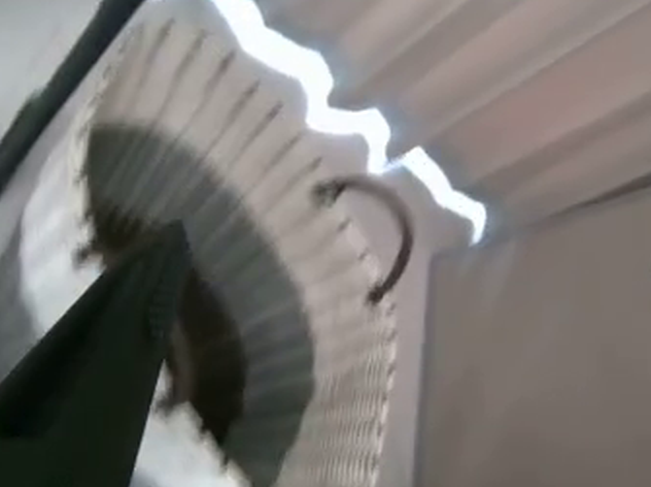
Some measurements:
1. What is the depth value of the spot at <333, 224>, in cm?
73.5 centimeters.
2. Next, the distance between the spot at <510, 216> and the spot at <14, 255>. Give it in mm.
1361 millimeters.
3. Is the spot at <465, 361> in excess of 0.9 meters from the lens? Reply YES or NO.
YES.
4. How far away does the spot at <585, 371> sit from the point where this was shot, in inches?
43.9 inches.
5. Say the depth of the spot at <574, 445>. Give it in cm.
105.3 centimeters.
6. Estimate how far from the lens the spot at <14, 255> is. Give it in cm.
61.5 centimeters.
